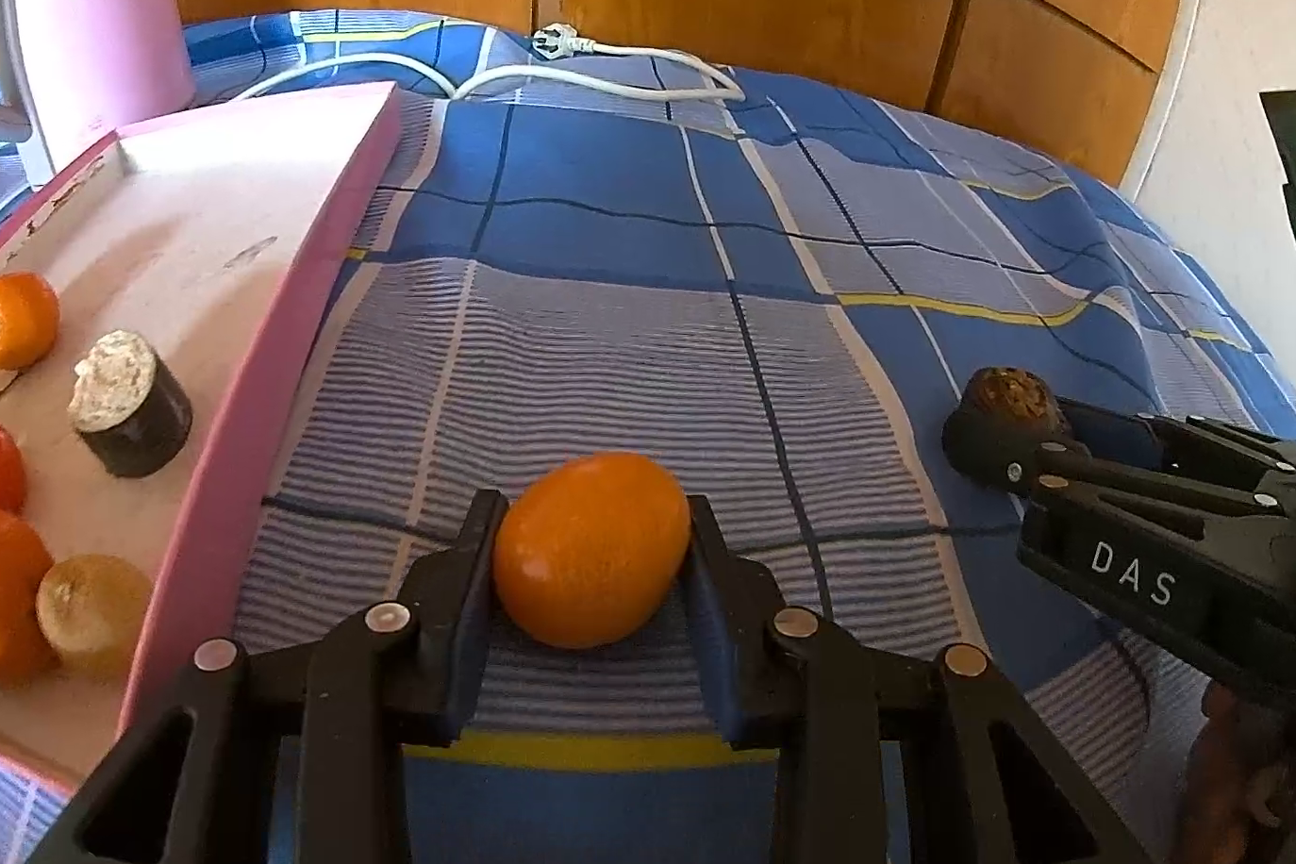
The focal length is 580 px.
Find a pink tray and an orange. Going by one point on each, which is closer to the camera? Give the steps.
Pink tray: at (203, 229), depth ≈ 20.3 cm
Orange: at (590, 549), depth ≈ 9.3 cm
Depths: 9.3 < 20.3
Answer: orange
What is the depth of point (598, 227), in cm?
22.9
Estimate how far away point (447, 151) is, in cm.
26.7
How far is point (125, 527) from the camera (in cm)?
10.5
